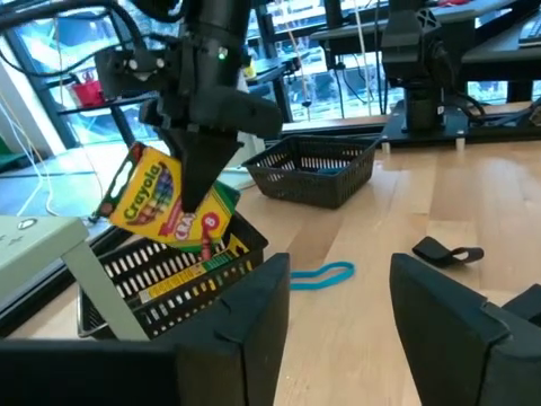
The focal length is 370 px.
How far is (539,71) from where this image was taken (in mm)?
642

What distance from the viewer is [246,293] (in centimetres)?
7.7

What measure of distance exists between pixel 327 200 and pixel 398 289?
346mm

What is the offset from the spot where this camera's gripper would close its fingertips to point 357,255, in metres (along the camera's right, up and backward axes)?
(0.066, -0.032, -0.247)

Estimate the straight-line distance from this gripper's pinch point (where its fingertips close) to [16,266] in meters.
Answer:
0.151

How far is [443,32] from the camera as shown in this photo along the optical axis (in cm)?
72.5

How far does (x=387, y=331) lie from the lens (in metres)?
0.268

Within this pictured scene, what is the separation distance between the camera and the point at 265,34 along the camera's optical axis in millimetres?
3162

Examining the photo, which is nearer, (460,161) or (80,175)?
(460,161)

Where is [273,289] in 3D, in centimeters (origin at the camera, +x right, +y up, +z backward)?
(0.1, -1.9, -7.9)

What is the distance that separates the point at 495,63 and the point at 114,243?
2.483 feet

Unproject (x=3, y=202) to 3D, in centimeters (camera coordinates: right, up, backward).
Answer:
(-240.5, 0.4, -352.7)

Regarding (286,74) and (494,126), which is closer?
(494,126)

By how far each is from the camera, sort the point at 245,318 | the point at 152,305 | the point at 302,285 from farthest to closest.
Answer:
the point at 302,285, the point at 152,305, the point at 245,318

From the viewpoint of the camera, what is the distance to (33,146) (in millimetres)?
4283

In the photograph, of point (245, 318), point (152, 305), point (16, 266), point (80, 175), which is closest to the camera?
point (245, 318)

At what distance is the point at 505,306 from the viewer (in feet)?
0.792

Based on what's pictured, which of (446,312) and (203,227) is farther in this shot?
(203,227)

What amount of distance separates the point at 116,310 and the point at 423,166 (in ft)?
1.356

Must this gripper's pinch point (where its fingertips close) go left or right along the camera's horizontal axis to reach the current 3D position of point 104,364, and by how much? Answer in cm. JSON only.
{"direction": "left", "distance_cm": 3.7}

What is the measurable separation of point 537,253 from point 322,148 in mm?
304

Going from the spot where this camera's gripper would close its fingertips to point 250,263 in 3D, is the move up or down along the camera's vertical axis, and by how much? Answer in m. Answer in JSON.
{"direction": "down", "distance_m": 0.033}

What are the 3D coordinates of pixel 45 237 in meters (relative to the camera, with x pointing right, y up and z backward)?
(-0.109, -0.017, -0.187)

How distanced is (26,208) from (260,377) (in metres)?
3.762

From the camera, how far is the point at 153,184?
318 mm

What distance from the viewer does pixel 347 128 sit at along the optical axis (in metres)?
0.637

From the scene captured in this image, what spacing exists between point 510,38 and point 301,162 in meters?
0.565
